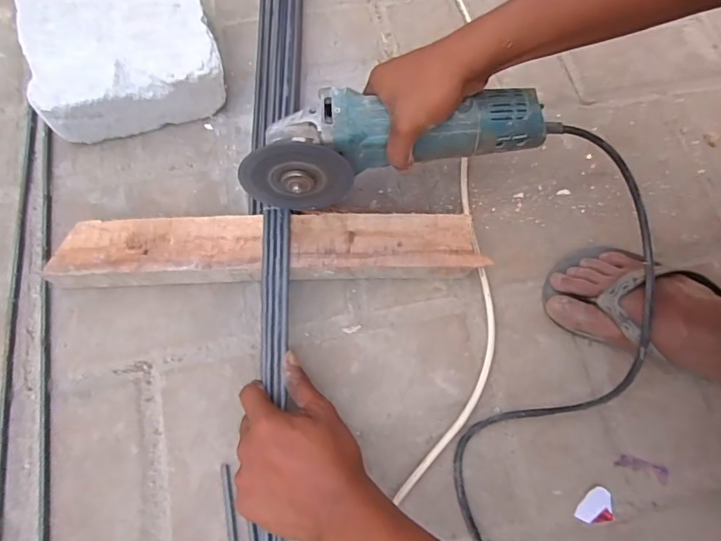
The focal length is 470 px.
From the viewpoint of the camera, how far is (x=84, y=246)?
46.1 centimetres

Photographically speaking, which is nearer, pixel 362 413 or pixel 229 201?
pixel 362 413

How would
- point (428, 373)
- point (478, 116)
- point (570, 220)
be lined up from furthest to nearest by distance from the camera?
point (570, 220)
point (428, 373)
point (478, 116)

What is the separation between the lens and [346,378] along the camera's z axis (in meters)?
0.47

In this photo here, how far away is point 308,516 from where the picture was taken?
346mm

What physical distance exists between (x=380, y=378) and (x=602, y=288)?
23.8 centimetres

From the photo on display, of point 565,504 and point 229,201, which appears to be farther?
point 229,201

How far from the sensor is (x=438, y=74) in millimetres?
377

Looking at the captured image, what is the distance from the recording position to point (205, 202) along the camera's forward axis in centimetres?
53.2

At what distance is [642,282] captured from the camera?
1.482 ft

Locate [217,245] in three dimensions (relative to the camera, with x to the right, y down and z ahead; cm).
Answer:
(-13.8, -2.4, 46.4)

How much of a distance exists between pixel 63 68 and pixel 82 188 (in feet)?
0.40

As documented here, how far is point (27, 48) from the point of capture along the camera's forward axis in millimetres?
498

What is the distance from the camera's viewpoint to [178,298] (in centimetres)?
48.7

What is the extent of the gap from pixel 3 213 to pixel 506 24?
1.729ft

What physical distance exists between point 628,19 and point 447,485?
1.344ft

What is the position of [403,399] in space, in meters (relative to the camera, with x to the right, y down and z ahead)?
(0.042, 0.125, 0.458)

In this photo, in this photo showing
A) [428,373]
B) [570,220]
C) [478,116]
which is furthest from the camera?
[570,220]

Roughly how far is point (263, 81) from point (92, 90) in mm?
183

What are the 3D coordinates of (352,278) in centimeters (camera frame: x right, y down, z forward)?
(-0.8, 0.8, 49.3)

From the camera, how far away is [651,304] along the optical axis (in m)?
0.43

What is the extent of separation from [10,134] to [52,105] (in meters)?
0.11
